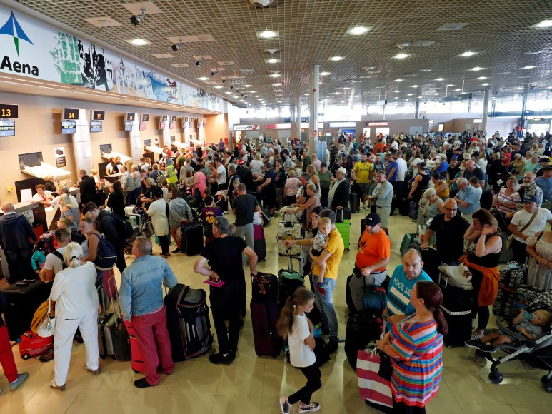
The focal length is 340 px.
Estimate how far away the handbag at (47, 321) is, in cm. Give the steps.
Edges: (51, 301), (38, 335)
Actual size ≈ 38.0 cm
Apparent size = √((51 - 38)² + (335 - 301)²) = 36 px
Distance = focal length × actual size / apparent size = 340 × 38.0 / 36 = 358.9 cm
